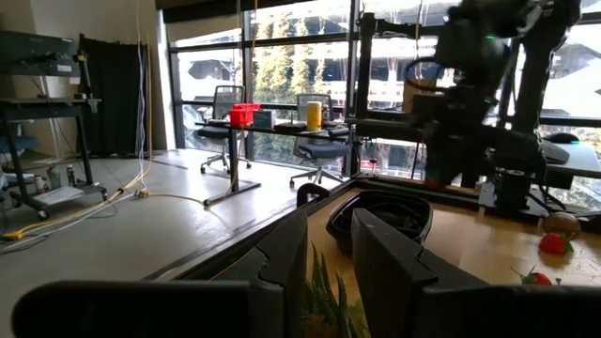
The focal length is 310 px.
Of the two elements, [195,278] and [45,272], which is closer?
[195,278]

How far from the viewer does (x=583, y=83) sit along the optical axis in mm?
2465

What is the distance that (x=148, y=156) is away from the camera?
436.3 centimetres

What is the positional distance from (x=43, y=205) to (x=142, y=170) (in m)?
1.417

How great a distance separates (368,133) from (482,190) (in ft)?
1.639

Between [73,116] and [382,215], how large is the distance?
3.132 m

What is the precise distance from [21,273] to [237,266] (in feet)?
7.693

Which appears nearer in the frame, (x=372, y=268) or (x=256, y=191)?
(x=372, y=268)

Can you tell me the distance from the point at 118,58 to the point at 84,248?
2934 millimetres

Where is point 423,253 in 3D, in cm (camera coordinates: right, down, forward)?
(2.8, 1.9, 7.1)

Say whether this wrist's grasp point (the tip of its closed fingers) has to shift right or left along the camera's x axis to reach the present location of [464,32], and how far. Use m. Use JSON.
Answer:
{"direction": "right", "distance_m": 0.185}

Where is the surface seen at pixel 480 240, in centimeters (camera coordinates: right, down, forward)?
(32.5, 12.6, 55.4)

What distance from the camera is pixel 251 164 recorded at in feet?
12.830

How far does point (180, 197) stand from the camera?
9.554 feet

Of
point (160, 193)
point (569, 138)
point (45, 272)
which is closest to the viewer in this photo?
point (569, 138)

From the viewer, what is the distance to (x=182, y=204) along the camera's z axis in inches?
108.64

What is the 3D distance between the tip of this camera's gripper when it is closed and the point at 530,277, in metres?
0.456

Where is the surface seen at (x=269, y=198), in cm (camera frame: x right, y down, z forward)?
(-33.0, 25.6, 293.2)

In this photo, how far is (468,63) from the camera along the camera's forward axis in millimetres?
365

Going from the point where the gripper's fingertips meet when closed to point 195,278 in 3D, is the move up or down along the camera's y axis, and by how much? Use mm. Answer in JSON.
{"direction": "down", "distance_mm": 127}

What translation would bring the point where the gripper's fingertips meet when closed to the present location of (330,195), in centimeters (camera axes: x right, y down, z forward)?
(5.2, 3.6, 59.8)

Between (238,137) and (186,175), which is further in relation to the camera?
(186,175)

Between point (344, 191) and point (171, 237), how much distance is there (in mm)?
1799

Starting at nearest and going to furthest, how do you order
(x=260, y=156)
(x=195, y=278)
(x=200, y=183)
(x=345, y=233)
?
1. (x=195, y=278)
2. (x=345, y=233)
3. (x=200, y=183)
4. (x=260, y=156)

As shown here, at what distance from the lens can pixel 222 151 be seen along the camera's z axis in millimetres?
4186

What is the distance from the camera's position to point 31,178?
8.568 ft

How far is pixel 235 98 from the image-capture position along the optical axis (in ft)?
11.777
